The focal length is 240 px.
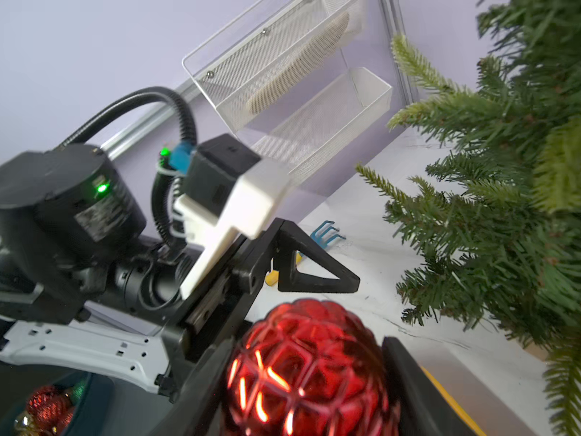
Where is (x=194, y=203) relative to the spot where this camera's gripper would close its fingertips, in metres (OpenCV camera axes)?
(-0.058, -0.057, 0.038)

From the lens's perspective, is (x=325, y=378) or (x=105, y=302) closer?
(x=325, y=378)

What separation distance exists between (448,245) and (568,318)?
67mm

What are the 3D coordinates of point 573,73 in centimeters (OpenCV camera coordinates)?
(12.5, -5.9, 9.7)

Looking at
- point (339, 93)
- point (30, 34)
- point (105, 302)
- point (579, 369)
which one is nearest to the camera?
point (579, 369)

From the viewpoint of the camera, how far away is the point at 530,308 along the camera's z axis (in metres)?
0.128

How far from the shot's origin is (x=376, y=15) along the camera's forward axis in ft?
1.890

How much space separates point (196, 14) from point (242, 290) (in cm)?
51.9

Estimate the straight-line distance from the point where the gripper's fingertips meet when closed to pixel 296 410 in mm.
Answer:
26

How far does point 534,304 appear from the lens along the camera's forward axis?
0.131 meters

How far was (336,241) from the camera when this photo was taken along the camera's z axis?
56.9 centimetres

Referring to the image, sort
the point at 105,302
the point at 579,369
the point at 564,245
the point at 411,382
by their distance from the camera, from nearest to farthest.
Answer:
1. the point at 411,382
2. the point at 564,245
3. the point at 579,369
4. the point at 105,302

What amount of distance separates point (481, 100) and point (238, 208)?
5.93 inches

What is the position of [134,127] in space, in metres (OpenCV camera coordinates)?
(-0.301, -0.166, 0.498)

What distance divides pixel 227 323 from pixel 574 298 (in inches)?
7.58

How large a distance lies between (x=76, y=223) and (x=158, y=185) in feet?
0.156

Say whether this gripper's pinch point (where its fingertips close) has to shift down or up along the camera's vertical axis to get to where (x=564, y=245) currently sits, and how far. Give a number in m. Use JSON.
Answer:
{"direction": "up", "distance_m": 0.037}

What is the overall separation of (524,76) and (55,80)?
641 millimetres

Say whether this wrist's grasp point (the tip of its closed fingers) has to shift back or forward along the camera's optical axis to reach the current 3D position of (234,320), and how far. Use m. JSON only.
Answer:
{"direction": "forward", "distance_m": 0.082}

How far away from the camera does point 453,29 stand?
1.614ft

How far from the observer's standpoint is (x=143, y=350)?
0.380 m

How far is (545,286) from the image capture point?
4.42 inches

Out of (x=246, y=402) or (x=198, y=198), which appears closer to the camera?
(x=246, y=402)

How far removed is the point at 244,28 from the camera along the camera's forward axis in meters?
0.498

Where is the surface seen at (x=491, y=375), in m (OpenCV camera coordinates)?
(0.247, 0.180, 0.285)

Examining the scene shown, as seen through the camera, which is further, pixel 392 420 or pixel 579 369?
pixel 579 369

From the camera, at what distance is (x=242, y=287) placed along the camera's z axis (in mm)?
182
